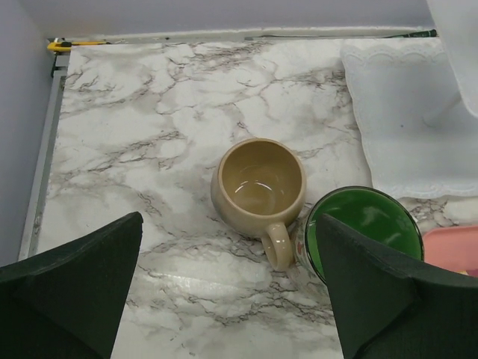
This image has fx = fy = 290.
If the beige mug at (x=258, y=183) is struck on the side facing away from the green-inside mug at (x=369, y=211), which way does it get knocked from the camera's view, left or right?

right

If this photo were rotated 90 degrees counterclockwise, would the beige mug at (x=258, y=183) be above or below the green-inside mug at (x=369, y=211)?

below

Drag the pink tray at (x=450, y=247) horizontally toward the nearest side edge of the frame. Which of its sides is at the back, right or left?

left

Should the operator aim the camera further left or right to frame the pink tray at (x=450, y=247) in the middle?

right

